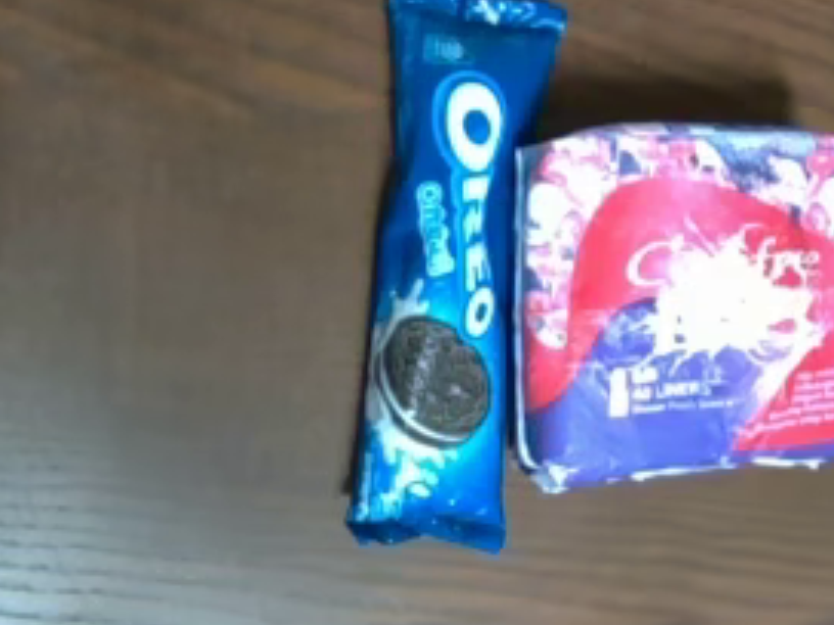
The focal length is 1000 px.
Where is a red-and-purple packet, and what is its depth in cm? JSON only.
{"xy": [685, 222], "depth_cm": 33.7}
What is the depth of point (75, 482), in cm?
33.5
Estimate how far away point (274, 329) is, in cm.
35.2
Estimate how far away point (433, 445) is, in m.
0.347
